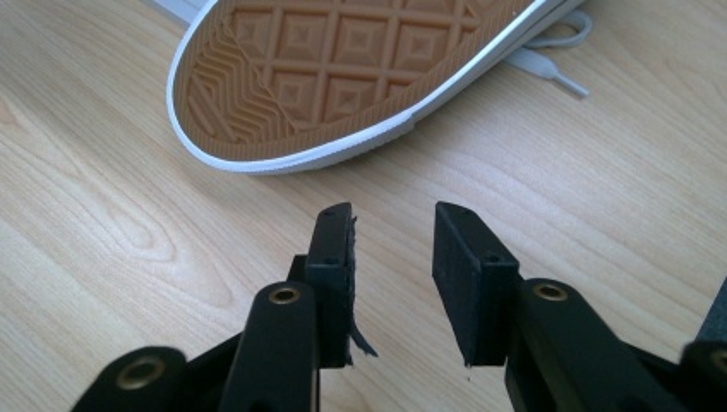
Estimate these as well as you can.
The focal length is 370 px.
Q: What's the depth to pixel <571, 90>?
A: The depth is 195 millimetres.
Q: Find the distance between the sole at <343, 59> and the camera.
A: The camera is 147 millimetres from the sole at <343, 59>.
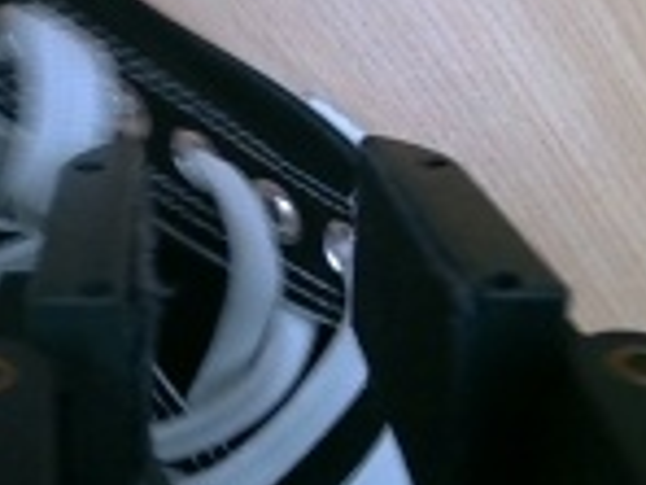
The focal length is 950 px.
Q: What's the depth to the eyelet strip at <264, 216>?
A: The depth is 185 millimetres.
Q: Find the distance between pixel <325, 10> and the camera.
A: The camera is 191 millimetres from pixel <325, 10>.
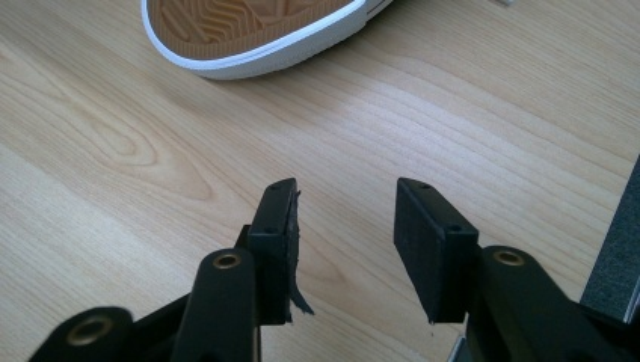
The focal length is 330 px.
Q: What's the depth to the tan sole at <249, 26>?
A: The depth is 148 millimetres.
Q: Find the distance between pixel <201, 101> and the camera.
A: The camera is 182 millimetres from pixel <201, 101>.
